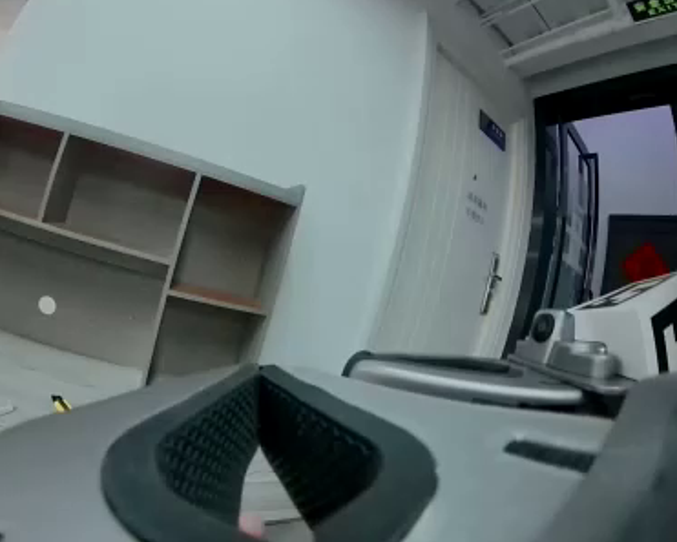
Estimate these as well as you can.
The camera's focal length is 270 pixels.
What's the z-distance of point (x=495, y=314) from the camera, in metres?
Somewhere near 1.637m.
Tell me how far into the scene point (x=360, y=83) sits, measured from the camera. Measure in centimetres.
Around 86.8cm.
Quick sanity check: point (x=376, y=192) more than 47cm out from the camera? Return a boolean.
True
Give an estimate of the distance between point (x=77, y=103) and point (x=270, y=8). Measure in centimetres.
Roughly 68.4cm.
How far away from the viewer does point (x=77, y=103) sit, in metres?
Looks like 0.407m.
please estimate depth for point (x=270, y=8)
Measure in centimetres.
Close to 64.6cm.
